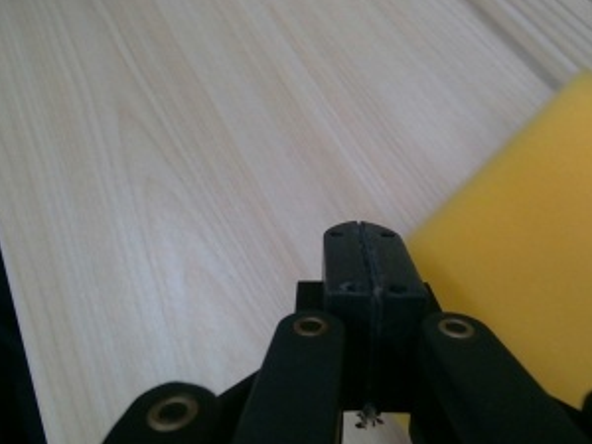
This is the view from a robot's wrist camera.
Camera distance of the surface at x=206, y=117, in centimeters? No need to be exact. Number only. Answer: 18
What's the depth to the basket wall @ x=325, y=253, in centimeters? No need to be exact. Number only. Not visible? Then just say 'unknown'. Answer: unknown
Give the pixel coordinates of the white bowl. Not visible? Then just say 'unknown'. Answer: unknown
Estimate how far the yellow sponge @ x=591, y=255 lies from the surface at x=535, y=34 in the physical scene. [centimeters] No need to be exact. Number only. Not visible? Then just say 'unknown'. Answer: 10
